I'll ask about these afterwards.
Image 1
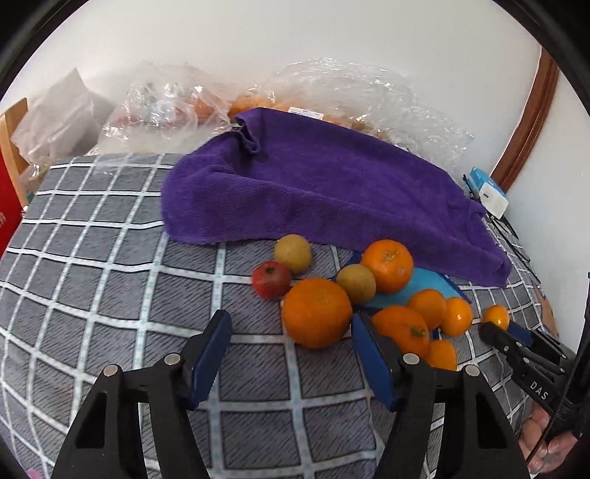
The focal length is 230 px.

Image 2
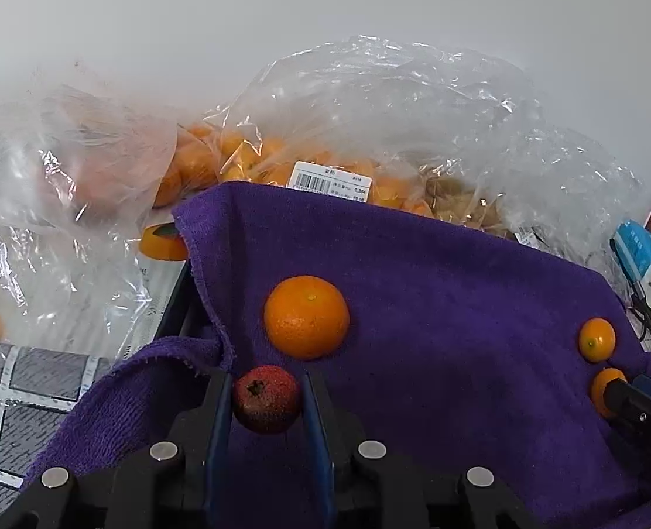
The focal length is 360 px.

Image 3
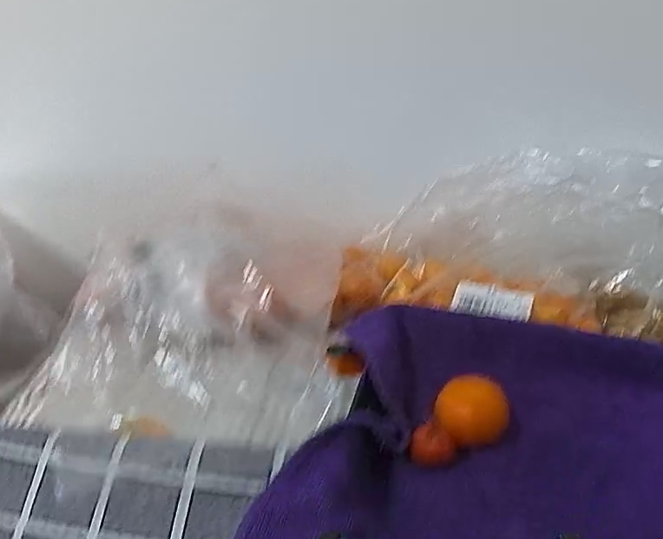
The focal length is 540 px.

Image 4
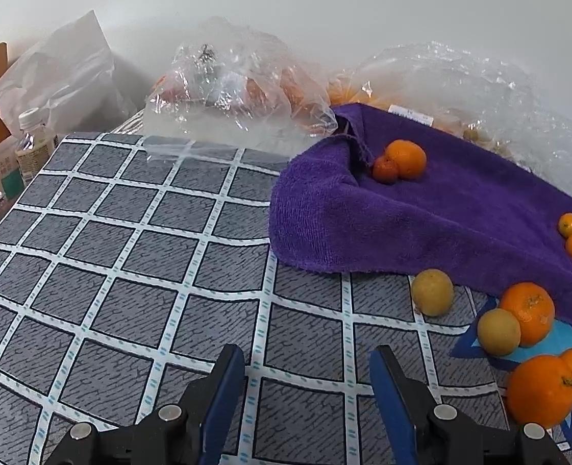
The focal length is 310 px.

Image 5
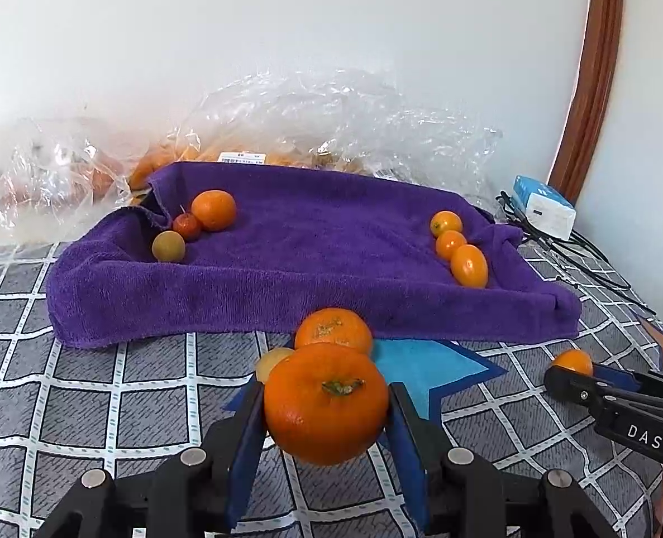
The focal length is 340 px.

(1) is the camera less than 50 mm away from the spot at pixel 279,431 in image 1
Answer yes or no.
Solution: no
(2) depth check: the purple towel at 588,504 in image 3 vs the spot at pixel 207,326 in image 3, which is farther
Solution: spot at pixel 207,326 in image 3
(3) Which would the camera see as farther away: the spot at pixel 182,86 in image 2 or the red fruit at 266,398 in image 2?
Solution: spot at pixel 182,86 in image 2
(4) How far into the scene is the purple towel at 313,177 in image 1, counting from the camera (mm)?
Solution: 228
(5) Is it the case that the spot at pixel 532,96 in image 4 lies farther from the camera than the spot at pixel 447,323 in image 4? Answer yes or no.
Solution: yes
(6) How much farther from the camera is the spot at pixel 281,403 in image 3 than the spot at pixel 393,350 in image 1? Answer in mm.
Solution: 201
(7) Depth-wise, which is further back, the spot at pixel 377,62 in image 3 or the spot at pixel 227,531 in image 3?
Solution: spot at pixel 377,62 in image 3
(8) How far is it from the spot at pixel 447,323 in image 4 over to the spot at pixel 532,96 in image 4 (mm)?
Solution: 457
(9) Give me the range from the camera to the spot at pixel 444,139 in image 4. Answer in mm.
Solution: 312
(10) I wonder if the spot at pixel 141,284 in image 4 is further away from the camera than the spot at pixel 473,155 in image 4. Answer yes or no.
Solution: no
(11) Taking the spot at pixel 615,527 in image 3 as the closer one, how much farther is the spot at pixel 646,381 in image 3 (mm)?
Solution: 102
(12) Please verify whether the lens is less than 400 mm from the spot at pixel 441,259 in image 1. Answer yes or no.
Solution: yes
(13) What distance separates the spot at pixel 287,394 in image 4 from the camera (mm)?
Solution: 114
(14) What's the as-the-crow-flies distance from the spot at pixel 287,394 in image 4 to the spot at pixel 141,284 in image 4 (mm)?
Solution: 91
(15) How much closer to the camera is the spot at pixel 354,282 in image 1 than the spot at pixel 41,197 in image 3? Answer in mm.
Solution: 376
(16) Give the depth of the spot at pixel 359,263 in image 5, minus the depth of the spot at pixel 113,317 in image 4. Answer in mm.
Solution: 145
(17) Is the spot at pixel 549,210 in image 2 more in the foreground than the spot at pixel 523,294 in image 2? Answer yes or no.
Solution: no
